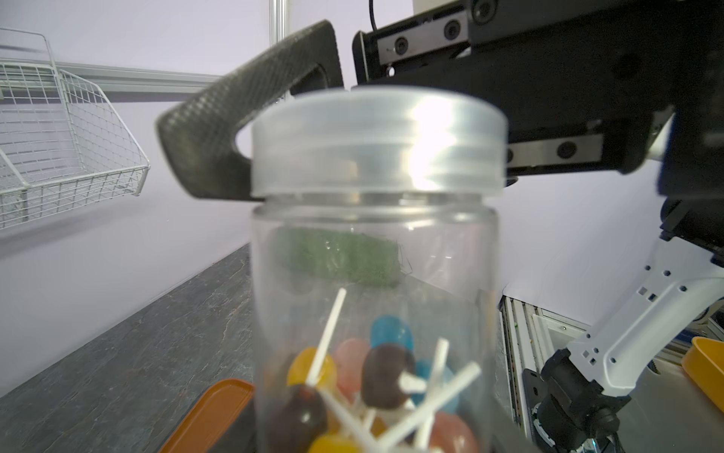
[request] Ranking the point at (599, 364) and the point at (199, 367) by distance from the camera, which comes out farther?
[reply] the point at (199, 367)
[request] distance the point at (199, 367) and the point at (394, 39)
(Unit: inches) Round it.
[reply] 21 inches
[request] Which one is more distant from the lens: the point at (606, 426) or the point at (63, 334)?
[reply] the point at (63, 334)
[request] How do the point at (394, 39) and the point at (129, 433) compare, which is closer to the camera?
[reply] the point at (394, 39)
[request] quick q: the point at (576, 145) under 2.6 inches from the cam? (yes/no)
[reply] no
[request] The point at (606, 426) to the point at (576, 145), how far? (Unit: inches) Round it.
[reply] 16 inches
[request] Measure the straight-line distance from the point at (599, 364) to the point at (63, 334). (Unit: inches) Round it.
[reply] 31 inches
